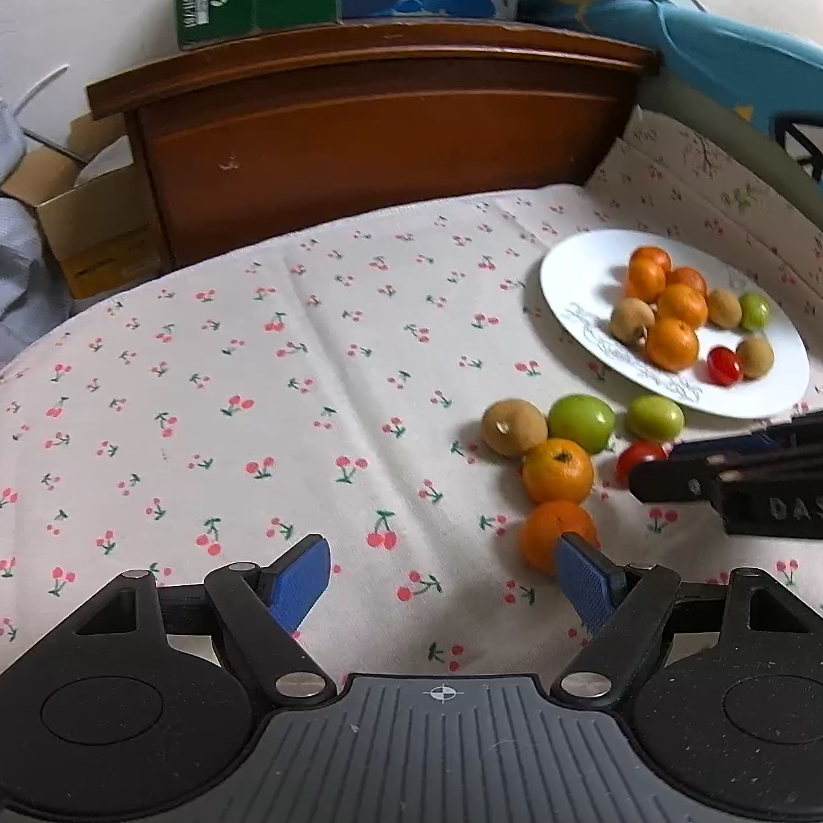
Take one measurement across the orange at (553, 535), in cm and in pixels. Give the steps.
Physical span ≈ 3.1 cm
Endpoints: (522, 554), (589, 514)
Span in the image = sqrt((589 - 522)^2 + (554 - 514)^2) = 78 px
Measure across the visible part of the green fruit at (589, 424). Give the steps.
Physical span ≈ 3.1 cm
Endpoints: (551, 407), (611, 434)
Span in the image = sqrt((611 - 551)^2 + (434 - 407)^2) = 66 px
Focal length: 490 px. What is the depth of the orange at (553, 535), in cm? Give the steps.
Depth = focal length * physical span / span in the image = 490 * 3.1 / 78 = 19.5 cm
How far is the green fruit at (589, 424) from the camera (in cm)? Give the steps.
Depth = focal length * physical span / span in the image = 490 * 3.1 / 66 = 23.0 cm
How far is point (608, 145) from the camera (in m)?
0.42
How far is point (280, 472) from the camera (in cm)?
21.8
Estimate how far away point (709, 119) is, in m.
0.33
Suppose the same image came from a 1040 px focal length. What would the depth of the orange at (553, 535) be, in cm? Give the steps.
Depth = focal length * physical span / span in the image = 1040 * 3.1 / 78 = 41.3 cm
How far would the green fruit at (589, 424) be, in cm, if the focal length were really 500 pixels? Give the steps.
Depth = focal length * physical span / span in the image = 500 * 3.1 / 66 = 23.5 cm
